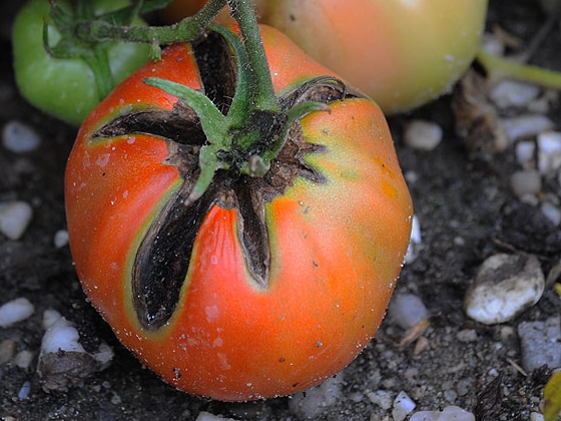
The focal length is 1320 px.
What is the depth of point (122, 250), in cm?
28.3
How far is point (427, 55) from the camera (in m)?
0.333
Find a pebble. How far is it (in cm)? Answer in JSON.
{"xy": [504, 288], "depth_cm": 32.3}
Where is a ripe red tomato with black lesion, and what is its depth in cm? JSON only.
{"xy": [242, 232], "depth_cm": 27.5}
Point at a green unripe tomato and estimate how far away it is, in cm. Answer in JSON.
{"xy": [77, 68], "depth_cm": 33.1}
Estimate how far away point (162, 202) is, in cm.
28.0
